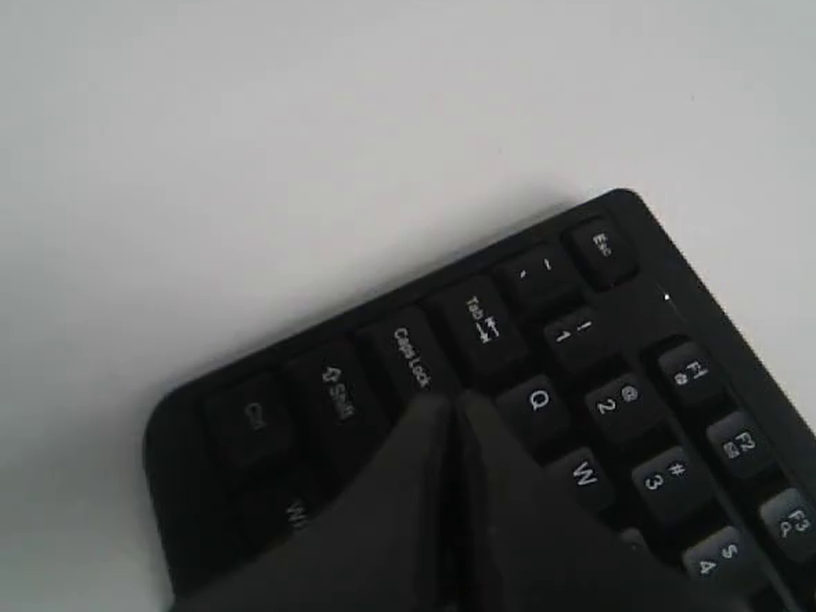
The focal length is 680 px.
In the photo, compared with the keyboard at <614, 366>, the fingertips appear lower.
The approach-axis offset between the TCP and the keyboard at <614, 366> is 4.5 centimetres.
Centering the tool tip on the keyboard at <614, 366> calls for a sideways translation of 4.0 centimetres right.
